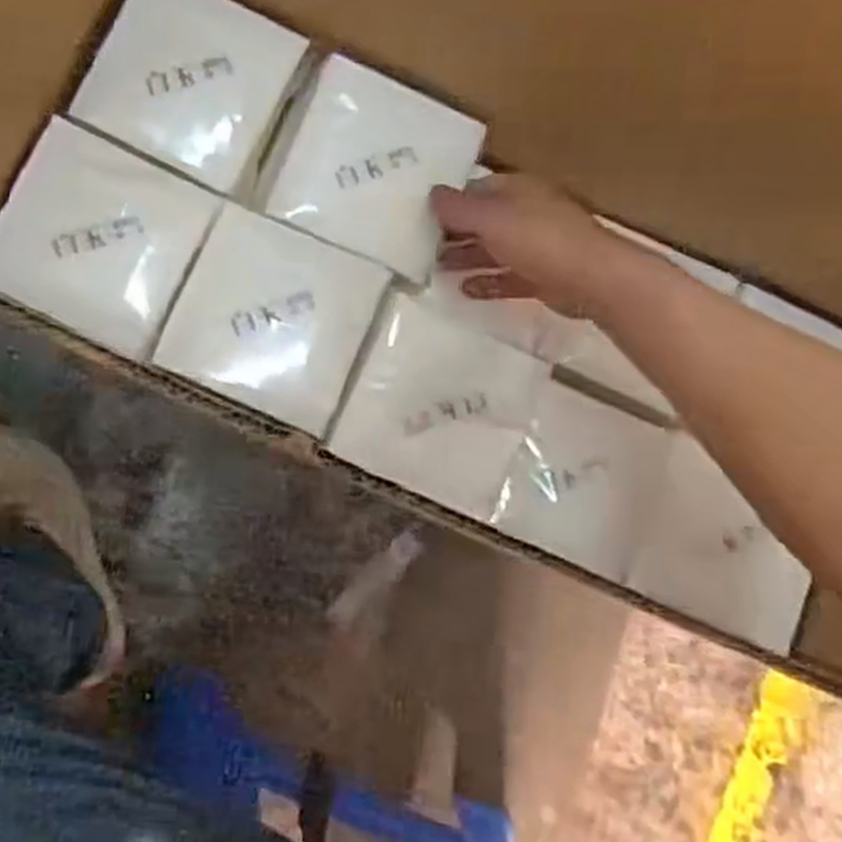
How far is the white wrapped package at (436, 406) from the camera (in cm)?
61.5
